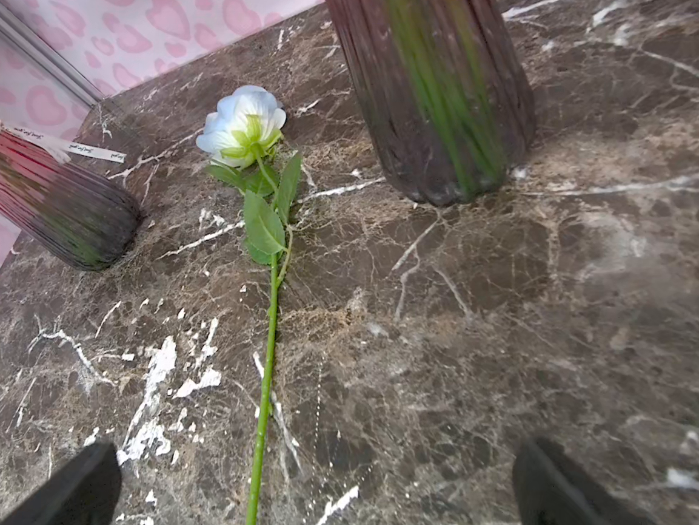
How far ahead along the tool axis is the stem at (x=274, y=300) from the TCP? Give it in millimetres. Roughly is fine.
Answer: 205
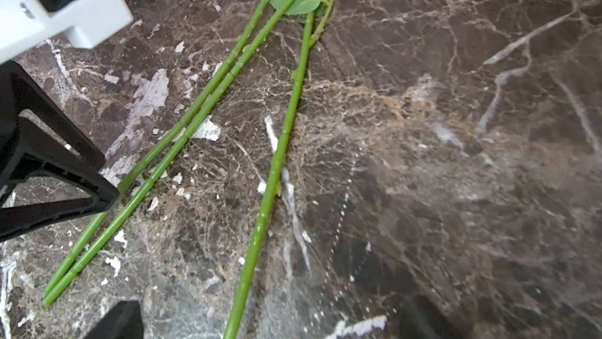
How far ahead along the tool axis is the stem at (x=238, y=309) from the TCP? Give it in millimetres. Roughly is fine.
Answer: 53
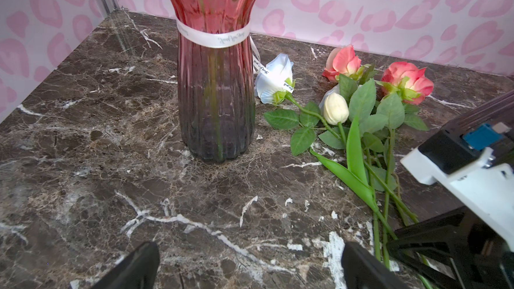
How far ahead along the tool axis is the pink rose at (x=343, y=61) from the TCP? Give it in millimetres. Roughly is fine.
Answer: 323
